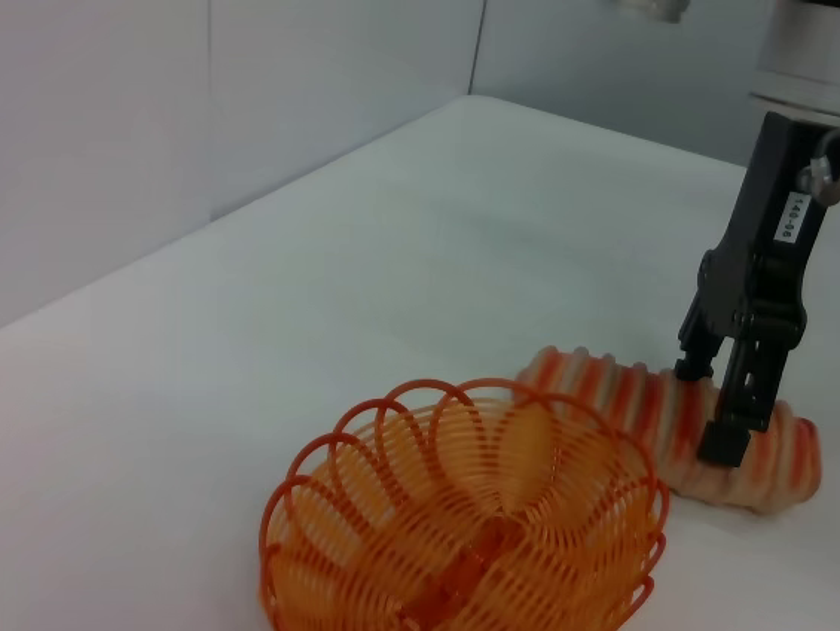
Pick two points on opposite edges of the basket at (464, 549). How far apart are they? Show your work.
Physical size ≈ 14.1 cm
Opposite edges: (260, 546), (663, 546)
Size in pixels = 663 − 260 = 403 px
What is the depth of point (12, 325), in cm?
46.7
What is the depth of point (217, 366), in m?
0.459
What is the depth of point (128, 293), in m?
0.505
